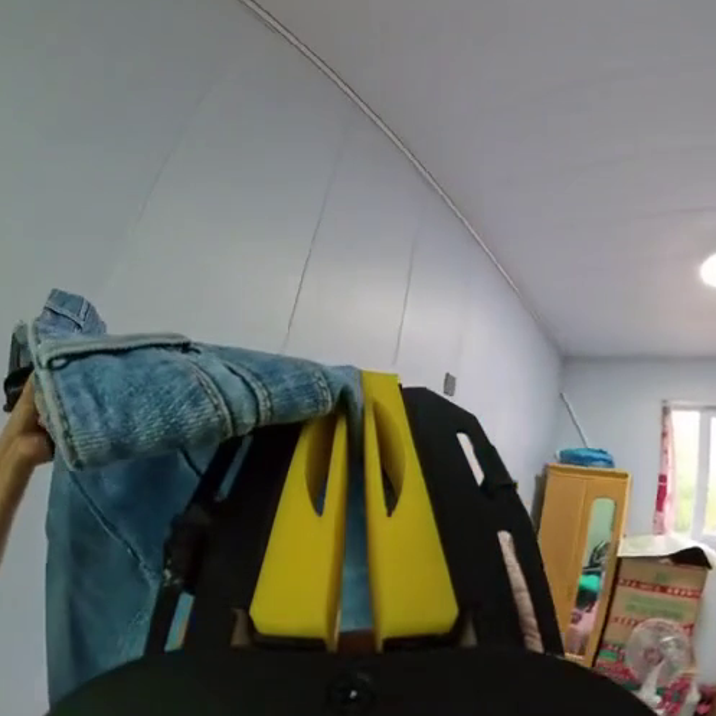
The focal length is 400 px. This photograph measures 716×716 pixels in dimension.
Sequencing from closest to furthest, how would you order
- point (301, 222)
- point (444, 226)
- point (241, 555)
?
point (241, 555) → point (301, 222) → point (444, 226)

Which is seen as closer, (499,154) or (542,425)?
(499,154)

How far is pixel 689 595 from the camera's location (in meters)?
1.878

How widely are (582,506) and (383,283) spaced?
244.4cm

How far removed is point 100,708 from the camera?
0.114 ft

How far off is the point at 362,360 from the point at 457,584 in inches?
57.11

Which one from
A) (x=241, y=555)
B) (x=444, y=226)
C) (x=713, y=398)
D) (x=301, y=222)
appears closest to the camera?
(x=241, y=555)

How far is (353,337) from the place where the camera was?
148.4 centimetres

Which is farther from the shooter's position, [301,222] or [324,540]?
[301,222]

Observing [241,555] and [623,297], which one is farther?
[623,297]

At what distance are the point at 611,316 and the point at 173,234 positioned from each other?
124.76 inches

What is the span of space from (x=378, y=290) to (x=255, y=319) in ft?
1.944

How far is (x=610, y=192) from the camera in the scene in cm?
176.1

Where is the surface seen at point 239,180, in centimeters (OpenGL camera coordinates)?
(-35.4, 54.2, -113.0)

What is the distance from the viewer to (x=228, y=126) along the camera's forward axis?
108.8 cm

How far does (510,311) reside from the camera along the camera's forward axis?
103.90 inches

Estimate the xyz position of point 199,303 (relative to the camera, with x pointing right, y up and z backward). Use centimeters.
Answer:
(-42.9, 15.4, -103.7)

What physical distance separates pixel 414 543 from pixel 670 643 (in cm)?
297.3

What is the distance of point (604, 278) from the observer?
2455 mm

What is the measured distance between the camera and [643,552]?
2.198 metres

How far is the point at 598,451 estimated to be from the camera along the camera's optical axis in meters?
2.934

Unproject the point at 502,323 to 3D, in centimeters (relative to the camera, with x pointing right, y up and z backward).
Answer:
(93.9, 23.5, -251.8)

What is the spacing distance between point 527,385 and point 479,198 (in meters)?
1.496
